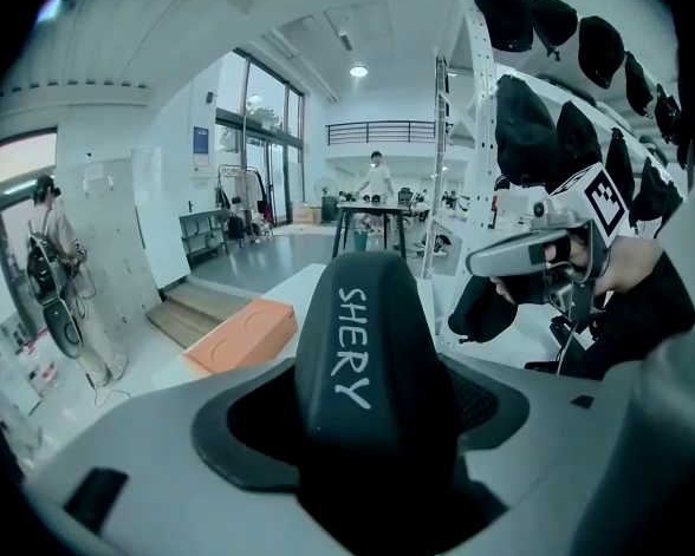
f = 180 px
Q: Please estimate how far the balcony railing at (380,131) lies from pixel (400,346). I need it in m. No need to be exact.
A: 6.5 m
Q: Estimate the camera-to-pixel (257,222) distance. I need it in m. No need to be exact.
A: 3.6 m
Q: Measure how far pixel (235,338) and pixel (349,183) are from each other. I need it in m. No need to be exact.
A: 6.0 m
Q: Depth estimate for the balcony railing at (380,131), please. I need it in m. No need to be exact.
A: 4.6 m
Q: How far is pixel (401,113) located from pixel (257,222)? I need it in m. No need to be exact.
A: 5.3 m
